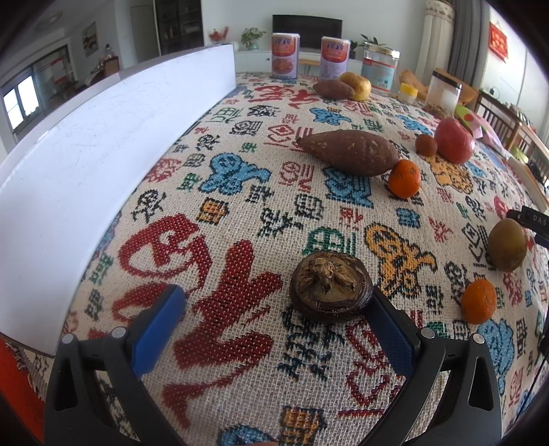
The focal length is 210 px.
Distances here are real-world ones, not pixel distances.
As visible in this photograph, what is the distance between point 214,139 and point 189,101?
67 millimetres

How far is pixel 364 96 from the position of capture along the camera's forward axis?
0.300 meters

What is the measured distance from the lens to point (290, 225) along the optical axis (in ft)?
0.459

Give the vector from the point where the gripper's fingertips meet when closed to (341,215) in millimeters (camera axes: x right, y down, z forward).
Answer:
(50, -43, 14)

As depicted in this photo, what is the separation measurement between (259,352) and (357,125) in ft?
0.917

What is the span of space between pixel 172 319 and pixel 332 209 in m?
0.124

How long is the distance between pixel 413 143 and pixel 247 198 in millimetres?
244

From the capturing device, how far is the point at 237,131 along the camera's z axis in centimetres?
22.2

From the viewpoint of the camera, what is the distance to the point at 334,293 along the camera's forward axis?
9.0 centimetres

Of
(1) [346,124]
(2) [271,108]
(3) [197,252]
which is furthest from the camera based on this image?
(2) [271,108]

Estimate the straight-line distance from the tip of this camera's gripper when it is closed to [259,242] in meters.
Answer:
0.026

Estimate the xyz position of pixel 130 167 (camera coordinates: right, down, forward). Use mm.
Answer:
(-122, -52, 149)

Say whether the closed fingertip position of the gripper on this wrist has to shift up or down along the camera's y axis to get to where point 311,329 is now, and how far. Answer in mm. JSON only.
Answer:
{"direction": "down", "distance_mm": 18}

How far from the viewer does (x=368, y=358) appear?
86 millimetres

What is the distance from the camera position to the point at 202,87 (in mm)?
226

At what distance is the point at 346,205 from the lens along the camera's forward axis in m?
0.151

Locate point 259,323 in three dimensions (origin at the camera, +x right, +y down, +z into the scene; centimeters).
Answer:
(-0.6, 4.9, 10.1)

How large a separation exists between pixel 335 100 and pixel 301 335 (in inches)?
14.04

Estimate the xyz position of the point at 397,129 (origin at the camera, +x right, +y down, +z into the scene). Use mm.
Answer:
(186, -143, 248)

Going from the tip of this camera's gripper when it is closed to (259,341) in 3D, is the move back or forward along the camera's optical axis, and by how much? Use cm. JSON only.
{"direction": "back", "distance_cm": 3.6}

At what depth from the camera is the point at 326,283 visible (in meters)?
0.091

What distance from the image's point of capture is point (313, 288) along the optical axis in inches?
3.72

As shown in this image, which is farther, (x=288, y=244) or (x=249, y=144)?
(x=249, y=144)

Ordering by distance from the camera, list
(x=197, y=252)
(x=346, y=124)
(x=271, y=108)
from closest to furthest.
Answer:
(x=197, y=252), (x=346, y=124), (x=271, y=108)

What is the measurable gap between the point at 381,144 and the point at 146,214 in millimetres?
193

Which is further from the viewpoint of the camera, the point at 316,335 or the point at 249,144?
the point at 249,144
